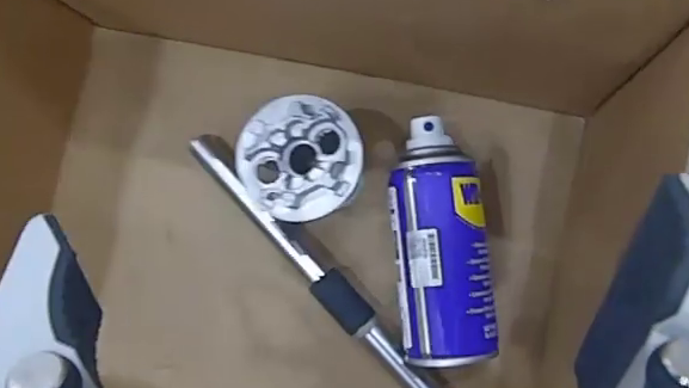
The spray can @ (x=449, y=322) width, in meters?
0.040 m.
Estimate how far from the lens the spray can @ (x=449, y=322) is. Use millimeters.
253 mm.
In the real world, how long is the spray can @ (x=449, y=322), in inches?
4.4 in.
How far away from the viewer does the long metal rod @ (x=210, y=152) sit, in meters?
0.307 m.
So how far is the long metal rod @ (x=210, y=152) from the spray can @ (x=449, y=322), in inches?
5.9 in.
